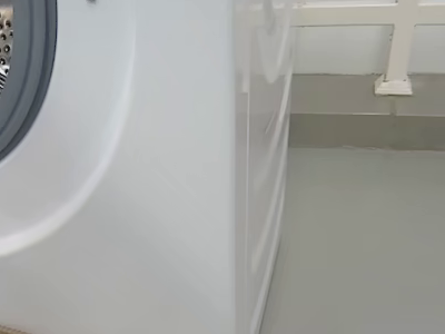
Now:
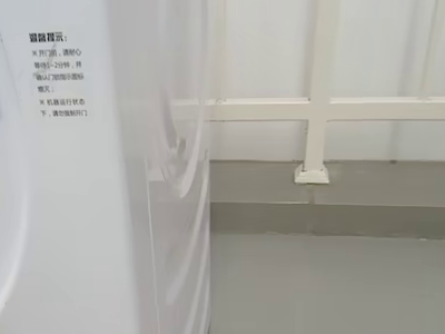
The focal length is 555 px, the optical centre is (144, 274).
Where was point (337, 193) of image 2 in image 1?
[420, 104]
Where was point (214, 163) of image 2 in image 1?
[292, 71]
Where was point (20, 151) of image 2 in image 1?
[130, 10]
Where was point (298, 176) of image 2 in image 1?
[379, 87]
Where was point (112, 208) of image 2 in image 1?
[218, 69]
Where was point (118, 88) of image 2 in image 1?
out of view
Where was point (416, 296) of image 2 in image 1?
out of view
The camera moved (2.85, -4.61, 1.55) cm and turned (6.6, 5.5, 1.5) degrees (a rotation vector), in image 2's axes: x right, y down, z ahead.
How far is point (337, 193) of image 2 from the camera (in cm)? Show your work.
Same point in image 1: (420, 104)
Lens distortion: small
Without the rotation = (420, 104) rotated by (-6.6, -5.5, -1.5) degrees = (346, 171)
Parallax in y = 171 − 193 = -22 px
Pixels from centre = 171 − 274 = -103 px
Depth = (focal length × move down − pixels from centre × move ahead) / parallax = (555 × (-4.61) − (-103) × 1.55) / (-22) = (-2558.55 − (-159.65)) / (-22) = -2398.9 / (-22) = 109.0 cm
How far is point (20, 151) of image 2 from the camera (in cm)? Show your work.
Same point in image 1: (130, 10)
Lens distortion: small
Without the rotation = (130, 10) rotated by (-6.6, -5.5, -1.5) degrees = (72, 84)
Parallax in y = 84 − 151 = -67 px
Pixels from centre = 84 − 274 = -190 px
Depth = (focal length × move down − pixels from centre × move ahead) / parallax = (555 × (-4.61) − (-190) × 1.55) / (-67) = (-2558.55 − (-294.5)) / (-67) = -2264.05 / (-67) = 33.8 cm
